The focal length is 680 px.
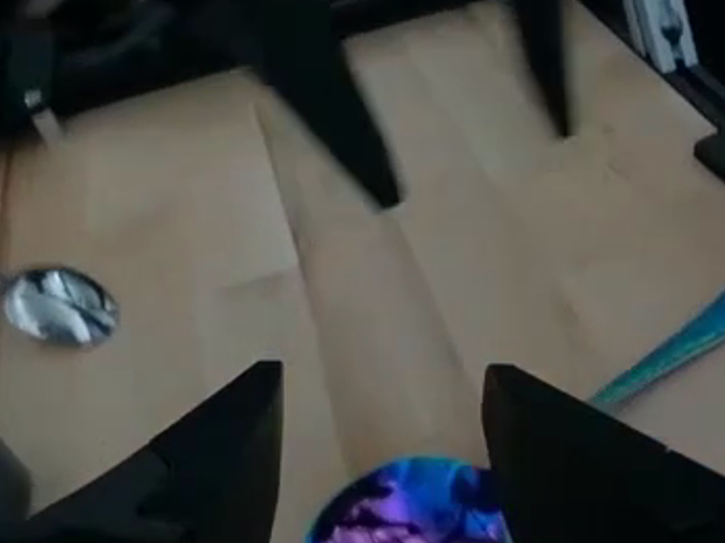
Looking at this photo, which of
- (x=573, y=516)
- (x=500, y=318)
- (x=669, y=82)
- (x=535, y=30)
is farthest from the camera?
(x=669, y=82)

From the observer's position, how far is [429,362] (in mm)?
244

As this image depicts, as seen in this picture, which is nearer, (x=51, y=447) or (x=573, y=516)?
(x=573, y=516)

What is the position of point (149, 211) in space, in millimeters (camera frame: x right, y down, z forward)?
(-101, -28, 318)

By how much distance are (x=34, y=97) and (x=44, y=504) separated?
0.227 meters

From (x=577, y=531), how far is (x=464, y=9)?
0.376m

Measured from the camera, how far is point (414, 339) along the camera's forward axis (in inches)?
9.90

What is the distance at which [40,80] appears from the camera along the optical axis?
1.192 feet

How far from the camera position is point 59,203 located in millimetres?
331

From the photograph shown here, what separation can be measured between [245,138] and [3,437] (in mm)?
181

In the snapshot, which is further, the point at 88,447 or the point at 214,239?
the point at 214,239

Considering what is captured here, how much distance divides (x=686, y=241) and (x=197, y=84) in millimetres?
268

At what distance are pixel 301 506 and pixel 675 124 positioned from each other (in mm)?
236

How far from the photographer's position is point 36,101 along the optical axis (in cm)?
35.3

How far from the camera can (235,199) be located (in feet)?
1.036

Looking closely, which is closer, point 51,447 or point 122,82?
point 51,447

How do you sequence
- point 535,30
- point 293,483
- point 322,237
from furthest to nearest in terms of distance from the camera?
point 322,237 > point 293,483 > point 535,30

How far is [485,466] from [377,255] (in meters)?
0.101

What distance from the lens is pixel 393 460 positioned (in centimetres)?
22.0

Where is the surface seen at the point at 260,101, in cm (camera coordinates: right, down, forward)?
(-5.6, -9.2, 36.7)

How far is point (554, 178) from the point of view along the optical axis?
0.980ft

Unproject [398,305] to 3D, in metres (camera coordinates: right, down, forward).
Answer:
(0.013, 0.013, 0.262)

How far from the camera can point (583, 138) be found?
313 mm
